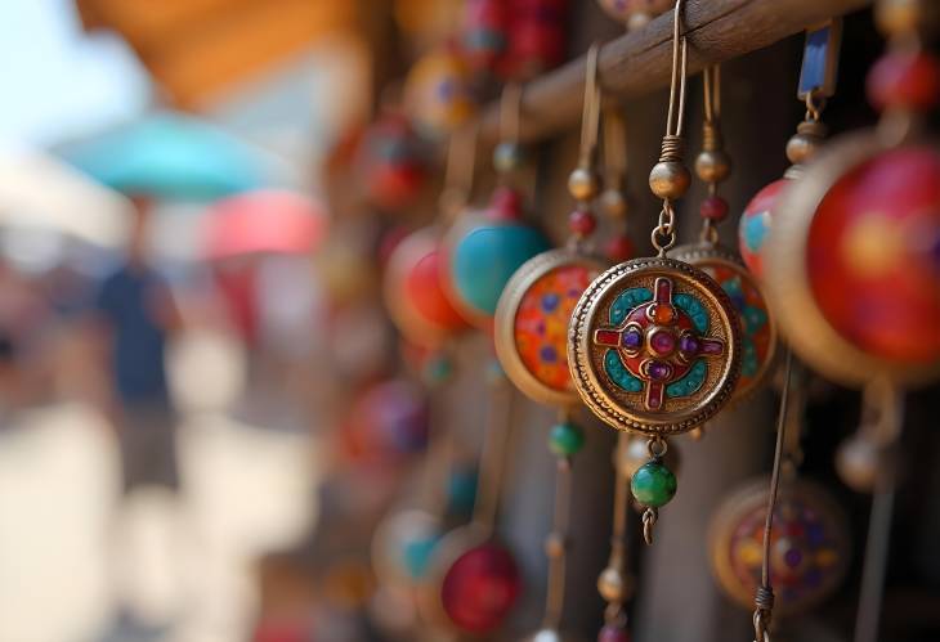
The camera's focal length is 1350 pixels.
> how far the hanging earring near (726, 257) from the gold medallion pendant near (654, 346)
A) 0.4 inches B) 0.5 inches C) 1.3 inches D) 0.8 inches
C)
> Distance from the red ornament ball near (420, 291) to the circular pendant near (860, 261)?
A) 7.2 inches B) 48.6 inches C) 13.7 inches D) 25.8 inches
A)
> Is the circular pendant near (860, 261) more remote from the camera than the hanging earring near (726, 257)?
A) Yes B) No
B)
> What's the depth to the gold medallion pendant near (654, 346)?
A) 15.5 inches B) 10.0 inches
B)
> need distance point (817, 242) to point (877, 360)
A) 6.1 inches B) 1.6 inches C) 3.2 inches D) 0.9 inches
D)
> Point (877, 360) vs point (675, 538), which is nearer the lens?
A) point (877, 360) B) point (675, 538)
A)
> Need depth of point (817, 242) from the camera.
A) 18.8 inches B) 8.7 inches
B)
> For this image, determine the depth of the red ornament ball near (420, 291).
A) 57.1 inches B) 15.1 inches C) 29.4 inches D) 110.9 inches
B)
